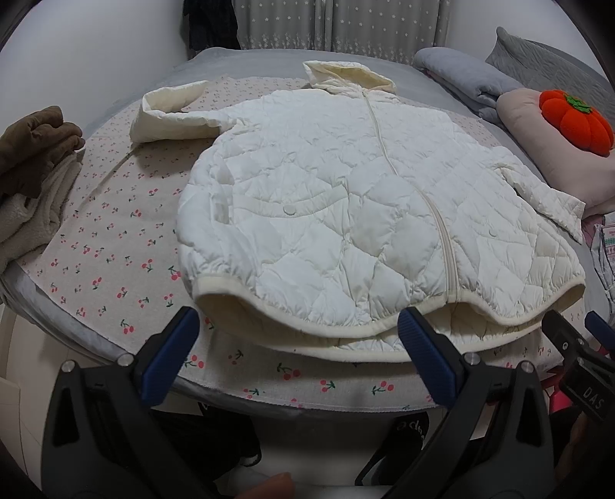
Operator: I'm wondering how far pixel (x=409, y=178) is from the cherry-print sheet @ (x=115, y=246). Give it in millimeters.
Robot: 354 mm
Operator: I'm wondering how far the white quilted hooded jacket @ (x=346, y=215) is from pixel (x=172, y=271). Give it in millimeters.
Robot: 165 mm
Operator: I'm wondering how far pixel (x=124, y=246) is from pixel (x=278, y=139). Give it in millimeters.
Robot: 231 mm
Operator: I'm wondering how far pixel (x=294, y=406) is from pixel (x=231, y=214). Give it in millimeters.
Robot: 152 mm
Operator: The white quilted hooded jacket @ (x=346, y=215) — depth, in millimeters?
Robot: 203 mm
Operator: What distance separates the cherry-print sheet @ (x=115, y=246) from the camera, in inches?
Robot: 8.1 in
